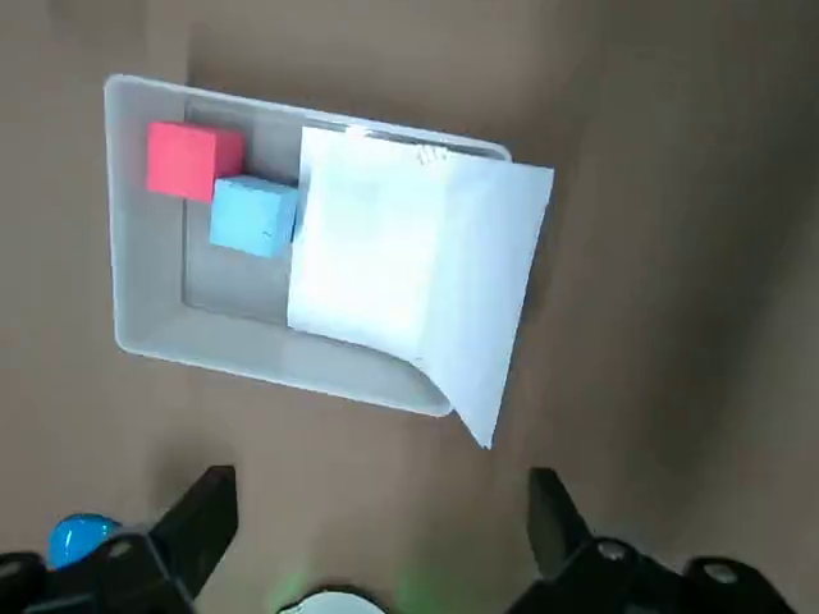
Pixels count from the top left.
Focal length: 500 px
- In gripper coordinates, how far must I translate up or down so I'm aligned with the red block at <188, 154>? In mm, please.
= up by 155
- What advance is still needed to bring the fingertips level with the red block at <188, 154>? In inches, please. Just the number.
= 11.6
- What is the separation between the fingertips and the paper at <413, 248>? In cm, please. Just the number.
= 36.4
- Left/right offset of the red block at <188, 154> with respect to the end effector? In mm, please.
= left by 192
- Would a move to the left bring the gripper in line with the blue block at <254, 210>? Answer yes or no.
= yes
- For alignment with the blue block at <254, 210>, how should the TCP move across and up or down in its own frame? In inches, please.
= left by 5.5 / up by 4.2
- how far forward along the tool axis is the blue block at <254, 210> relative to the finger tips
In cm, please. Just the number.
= 30.3
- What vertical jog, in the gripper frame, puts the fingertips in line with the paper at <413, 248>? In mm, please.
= up by 72
